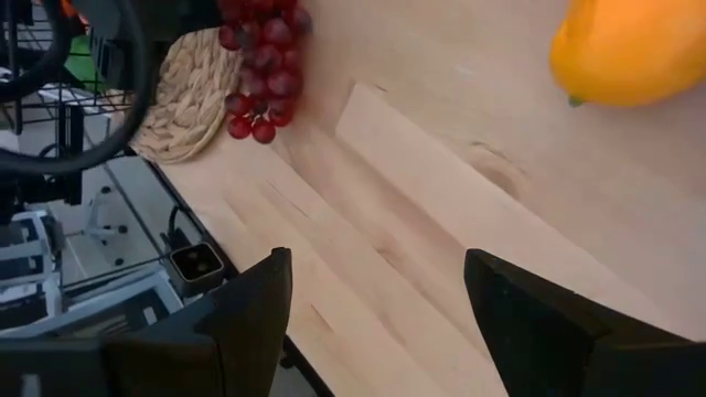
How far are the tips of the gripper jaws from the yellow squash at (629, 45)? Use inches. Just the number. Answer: 4.3
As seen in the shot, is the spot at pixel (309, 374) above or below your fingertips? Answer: below
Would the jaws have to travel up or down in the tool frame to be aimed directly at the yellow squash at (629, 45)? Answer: up
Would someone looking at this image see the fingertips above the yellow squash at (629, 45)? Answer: no
